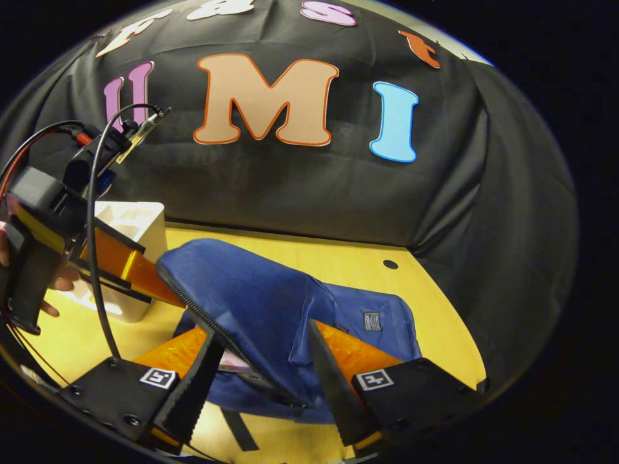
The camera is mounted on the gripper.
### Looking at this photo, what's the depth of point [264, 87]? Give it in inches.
14.6 in

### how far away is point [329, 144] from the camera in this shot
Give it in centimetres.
50.4 cm

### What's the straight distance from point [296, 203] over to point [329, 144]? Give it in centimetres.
21.1 cm

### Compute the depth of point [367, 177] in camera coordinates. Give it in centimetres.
56.6 cm

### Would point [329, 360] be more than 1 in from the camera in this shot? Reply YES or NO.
YES

